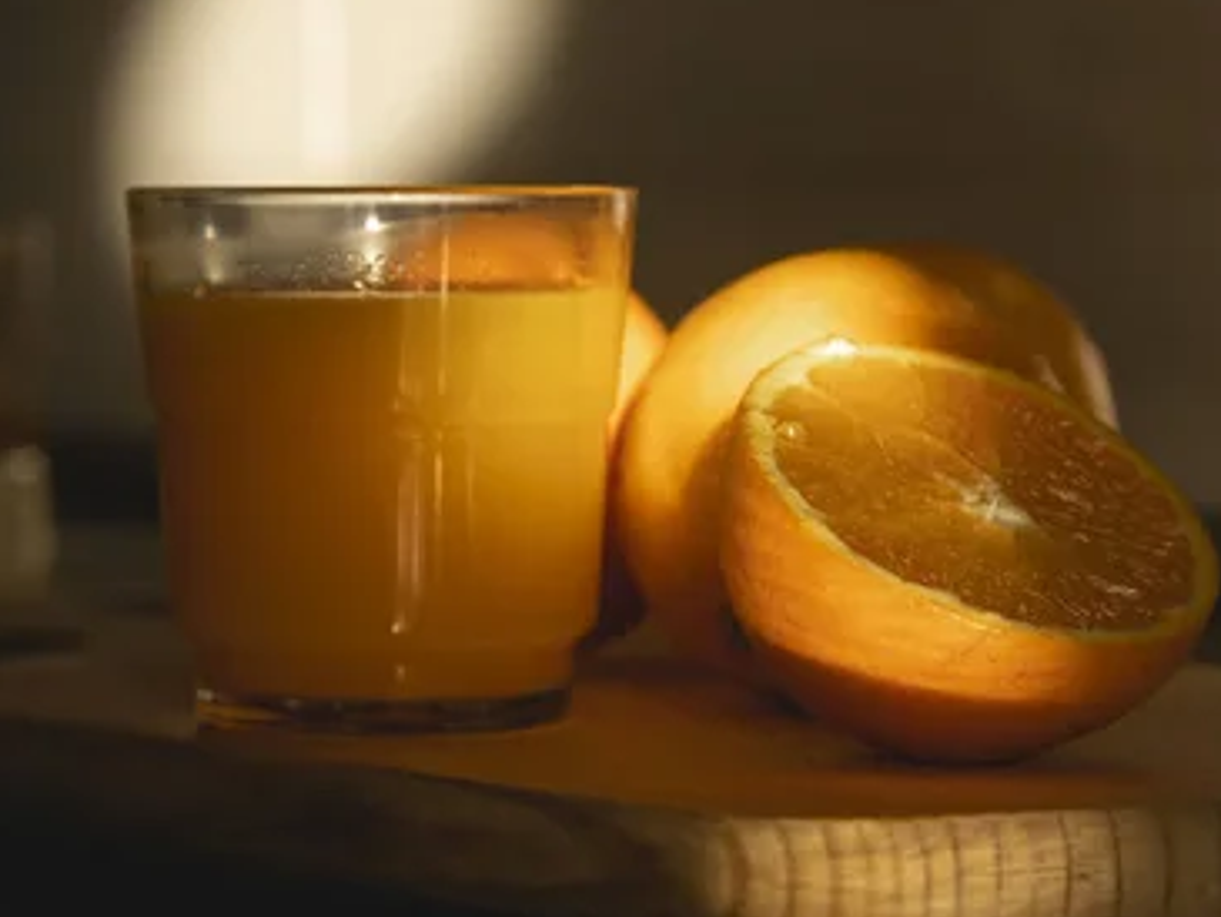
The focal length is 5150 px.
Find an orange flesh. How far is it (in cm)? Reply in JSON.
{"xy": [985, 493], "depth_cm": 81.1}
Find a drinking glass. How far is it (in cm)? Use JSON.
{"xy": [383, 443], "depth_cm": 83.8}
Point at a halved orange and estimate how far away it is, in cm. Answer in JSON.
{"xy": [951, 553], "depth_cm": 79.9}
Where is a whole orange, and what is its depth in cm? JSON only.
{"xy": [787, 326], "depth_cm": 86.0}
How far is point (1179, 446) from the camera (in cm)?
122.7
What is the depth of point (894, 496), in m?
0.811
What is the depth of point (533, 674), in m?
0.851
